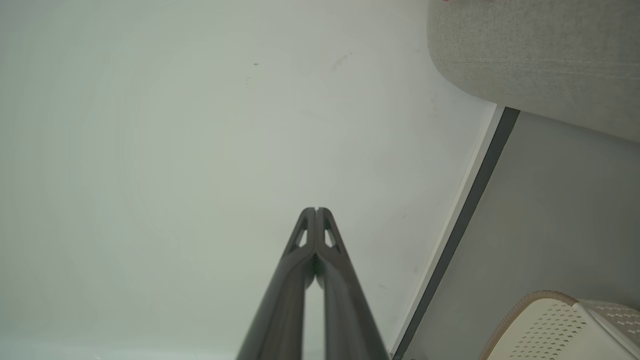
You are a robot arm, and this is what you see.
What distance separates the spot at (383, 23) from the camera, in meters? about 0.454 m
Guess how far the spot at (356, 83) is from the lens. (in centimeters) about 50.3 cm
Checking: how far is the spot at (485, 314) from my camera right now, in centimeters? about 60.8 cm
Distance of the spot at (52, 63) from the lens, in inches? about 17.2 in
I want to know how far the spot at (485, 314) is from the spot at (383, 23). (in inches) about 28.3 in
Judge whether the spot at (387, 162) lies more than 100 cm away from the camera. nope
